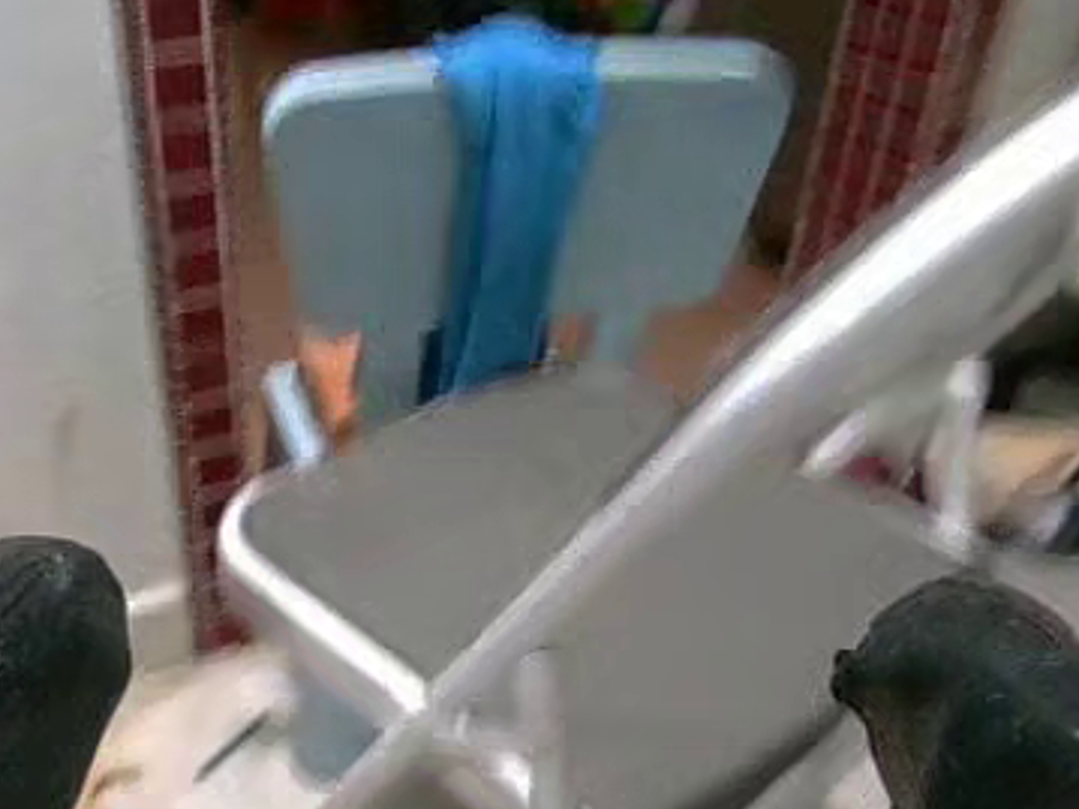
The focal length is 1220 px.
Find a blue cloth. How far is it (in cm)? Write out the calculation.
Position in the image: (512, 133)
Edges: (506, 376), (515, 16)
Size in pixels = sqrt((515 - 506)^2 + (376 - 16)^2) = 360 px
True size ≈ 24.8 cm
Depth = focal length * true size / size in pixels = 1220 * 24.8 / 360 = 84.0 cm
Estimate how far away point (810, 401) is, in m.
0.414
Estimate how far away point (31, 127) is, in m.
0.941
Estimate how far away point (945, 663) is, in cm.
8.9
